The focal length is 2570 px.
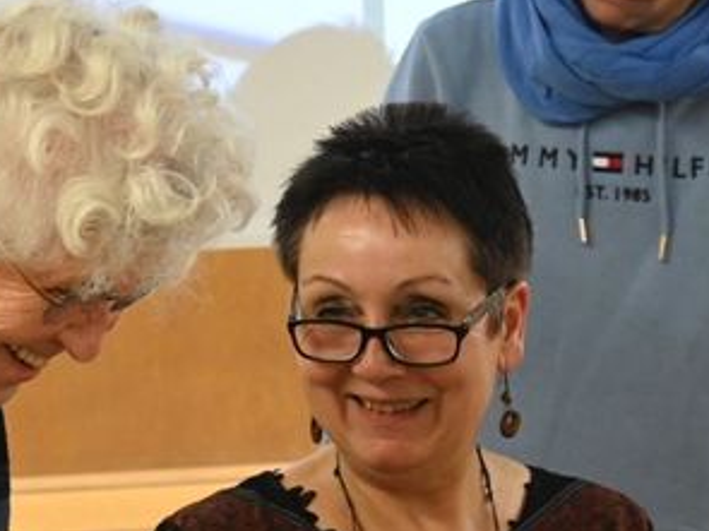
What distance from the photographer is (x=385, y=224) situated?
214 centimetres

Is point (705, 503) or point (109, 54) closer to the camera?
point (109, 54)

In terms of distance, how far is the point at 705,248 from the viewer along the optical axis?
8.30 feet

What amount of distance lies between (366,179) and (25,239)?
27.9 inches

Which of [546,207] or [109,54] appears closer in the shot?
[109,54]

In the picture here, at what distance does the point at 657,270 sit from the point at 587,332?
3.6 inches

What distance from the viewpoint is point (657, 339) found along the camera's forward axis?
252 cm

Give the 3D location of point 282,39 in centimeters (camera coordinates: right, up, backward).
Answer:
(-10, 31, -358)

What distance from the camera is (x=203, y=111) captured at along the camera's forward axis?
1.56 m

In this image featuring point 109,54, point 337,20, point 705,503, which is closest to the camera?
point 109,54

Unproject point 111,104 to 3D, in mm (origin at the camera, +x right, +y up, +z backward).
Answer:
(-142, 94, -1506)

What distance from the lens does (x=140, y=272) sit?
1.52 meters

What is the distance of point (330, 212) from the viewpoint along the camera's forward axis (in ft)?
7.09

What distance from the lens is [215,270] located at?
4345 mm

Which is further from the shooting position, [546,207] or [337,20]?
[337,20]

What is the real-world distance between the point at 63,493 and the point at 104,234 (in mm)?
2736

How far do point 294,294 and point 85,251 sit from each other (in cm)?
69

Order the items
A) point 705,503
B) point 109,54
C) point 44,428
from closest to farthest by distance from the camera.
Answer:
point 109,54 → point 705,503 → point 44,428

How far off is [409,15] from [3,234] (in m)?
2.15

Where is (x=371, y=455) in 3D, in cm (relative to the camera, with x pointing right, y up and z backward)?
(1, -16, -212)

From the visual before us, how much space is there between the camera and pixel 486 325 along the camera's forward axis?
84.6 inches

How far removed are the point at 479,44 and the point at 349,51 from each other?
0.96m

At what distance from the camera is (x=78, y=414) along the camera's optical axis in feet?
14.0
